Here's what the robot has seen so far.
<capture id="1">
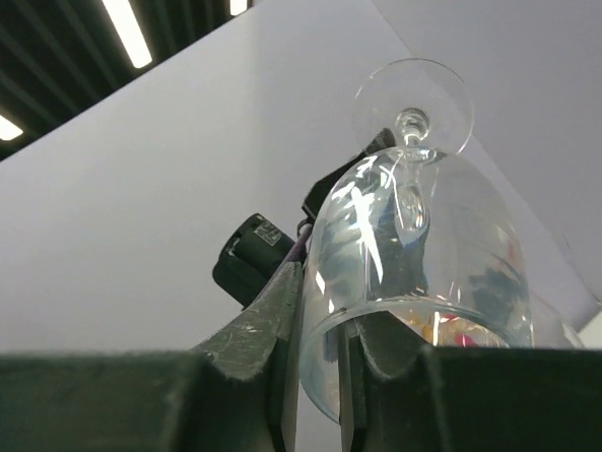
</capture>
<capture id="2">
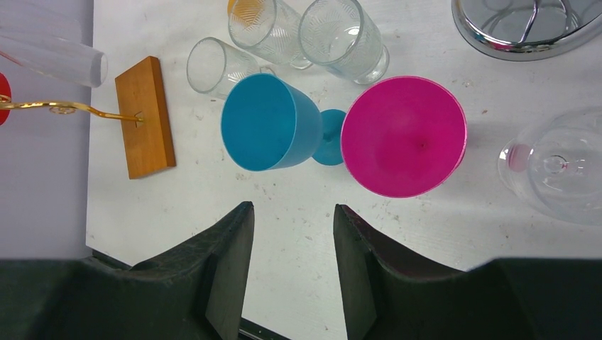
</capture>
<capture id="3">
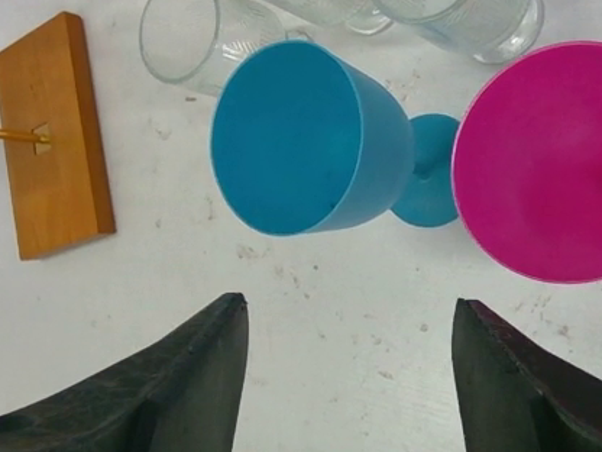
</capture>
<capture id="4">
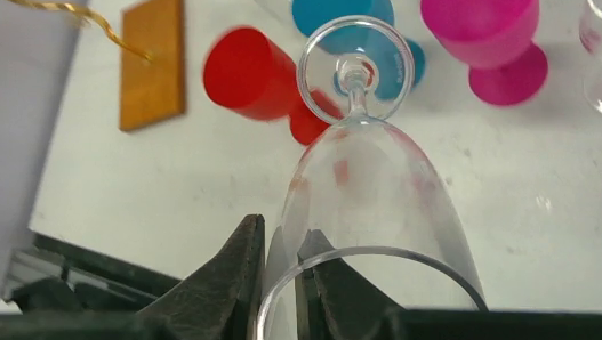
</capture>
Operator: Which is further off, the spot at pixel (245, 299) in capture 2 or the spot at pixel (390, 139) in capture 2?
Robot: the spot at pixel (245, 299) in capture 2
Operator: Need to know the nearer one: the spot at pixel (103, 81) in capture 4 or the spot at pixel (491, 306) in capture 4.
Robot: the spot at pixel (491, 306) in capture 4
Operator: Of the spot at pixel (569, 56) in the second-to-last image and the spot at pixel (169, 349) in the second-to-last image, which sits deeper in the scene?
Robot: the spot at pixel (569, 56) in the second-to-last image
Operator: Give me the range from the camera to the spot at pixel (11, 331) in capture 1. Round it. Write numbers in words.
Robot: seventy-eight centimetres
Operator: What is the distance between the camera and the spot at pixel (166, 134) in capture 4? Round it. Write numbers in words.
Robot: seventy-three centimetres
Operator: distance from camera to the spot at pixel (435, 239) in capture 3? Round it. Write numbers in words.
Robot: forty-one centimetres
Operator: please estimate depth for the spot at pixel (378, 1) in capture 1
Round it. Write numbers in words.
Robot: eighty-nine centimetres
